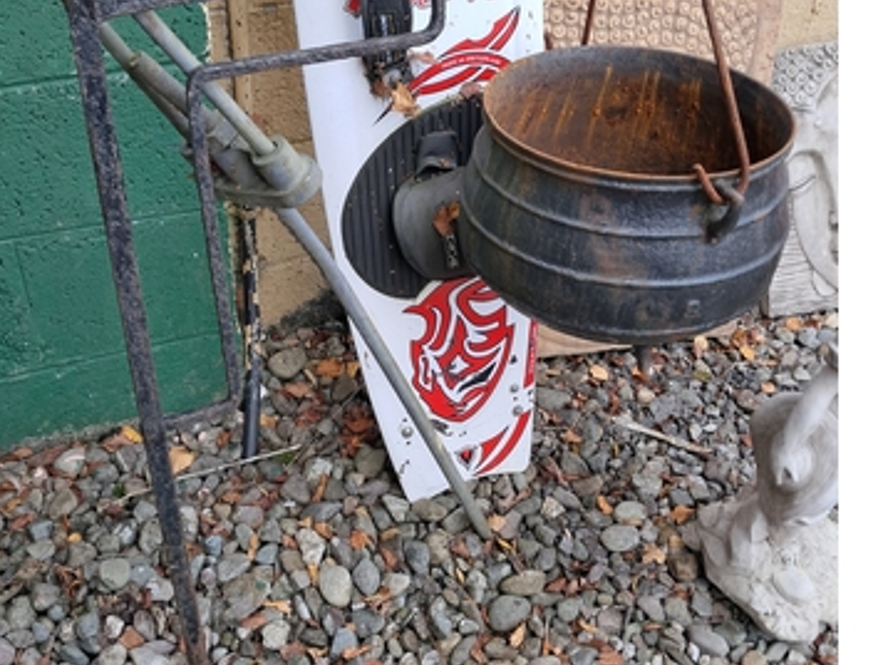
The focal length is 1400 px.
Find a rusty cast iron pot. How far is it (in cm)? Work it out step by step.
Pixel: (623, 194)
Opposite edges: (465, 174), (787, 212)
Apparent size = sqrt((787 - 465)^2 + (212 - 174)^2) = 324 px
Physical size: about 32.1 cm
Depth = focal length * physical size / apparent size = 1400 * 32.1 / 324 = 138.7 cm
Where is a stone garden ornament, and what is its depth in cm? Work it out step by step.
Pixel: (785, 514)
Opposite edges: (767, 631), (827, 346)
Apparent size = sqrt((827 - 767)^2 + (631 - 346)^2) = 291 px
Physical size: about 35.4 cm
Depth = focal length * physical size / apparent size = 1400 * 35.4 / 291 = 170.3 cm
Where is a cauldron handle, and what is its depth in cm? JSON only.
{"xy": [720, 58], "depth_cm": 127.5}
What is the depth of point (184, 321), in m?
1.942
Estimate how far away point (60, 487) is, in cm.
191.7
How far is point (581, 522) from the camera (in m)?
1.875
